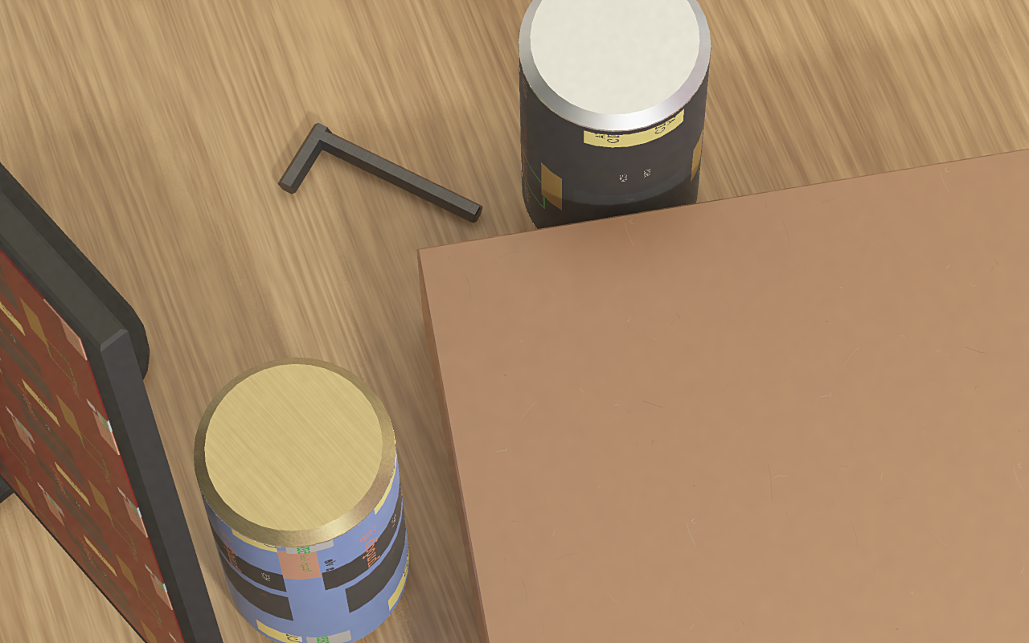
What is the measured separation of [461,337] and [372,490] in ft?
0.33

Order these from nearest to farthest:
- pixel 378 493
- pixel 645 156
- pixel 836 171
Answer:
pixel 378 493
pixel 645 156
pixel 836 171

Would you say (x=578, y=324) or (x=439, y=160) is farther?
(x=439, y=160)

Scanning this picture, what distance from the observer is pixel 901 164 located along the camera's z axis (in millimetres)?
1272

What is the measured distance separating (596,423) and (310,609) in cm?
11.7

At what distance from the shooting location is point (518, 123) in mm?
1280

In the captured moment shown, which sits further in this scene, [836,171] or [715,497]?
[836,171]

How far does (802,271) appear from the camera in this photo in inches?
46.70

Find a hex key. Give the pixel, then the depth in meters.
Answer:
(375, 167), 1.267 meters

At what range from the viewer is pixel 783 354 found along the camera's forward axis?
117.4 centimetres

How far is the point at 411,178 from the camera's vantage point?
1264 mm

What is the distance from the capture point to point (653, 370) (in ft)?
3.85

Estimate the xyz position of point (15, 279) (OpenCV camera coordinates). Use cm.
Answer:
(-11.8, -1.0, 79.9)

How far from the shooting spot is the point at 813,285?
1184 millimetres

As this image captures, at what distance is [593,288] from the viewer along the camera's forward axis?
118.4cm

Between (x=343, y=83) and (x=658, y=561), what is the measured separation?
25.0 centimetres

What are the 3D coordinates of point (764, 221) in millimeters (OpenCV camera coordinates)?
(88, -35, 1194)

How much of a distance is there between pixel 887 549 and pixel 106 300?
1.001ft
